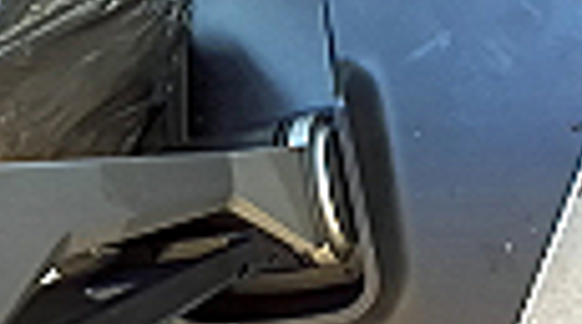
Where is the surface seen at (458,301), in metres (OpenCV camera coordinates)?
(0.129, 0.107, 0.350)

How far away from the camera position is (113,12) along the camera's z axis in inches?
13.23

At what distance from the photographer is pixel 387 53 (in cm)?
39.7

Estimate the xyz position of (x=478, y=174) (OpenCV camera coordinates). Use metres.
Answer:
(0.149, 0.010, 0.354)

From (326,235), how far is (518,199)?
0.491 feet

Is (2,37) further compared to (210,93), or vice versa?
(210,93)

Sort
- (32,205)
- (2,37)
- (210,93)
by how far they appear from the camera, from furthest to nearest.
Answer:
(210,93) → (2,37) → (32,205)

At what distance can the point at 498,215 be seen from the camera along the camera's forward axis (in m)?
0.344

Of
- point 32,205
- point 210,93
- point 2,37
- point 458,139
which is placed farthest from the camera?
point 210,93

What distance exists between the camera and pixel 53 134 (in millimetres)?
336

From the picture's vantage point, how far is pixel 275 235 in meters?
0.301

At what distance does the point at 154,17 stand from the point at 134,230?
216mm

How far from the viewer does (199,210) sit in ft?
0.757

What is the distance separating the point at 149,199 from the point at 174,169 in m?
0.021

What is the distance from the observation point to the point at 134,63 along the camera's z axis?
0.343m

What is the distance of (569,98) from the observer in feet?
1.094

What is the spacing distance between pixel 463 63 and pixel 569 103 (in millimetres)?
87

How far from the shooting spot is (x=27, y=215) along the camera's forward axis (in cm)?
16.2

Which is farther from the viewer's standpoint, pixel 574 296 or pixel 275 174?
pixel 574 296

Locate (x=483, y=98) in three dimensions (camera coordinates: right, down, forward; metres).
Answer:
(0.157, -0.052, 0.360)

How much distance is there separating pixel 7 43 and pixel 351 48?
0.854 ft

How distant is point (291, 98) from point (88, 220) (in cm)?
31.0
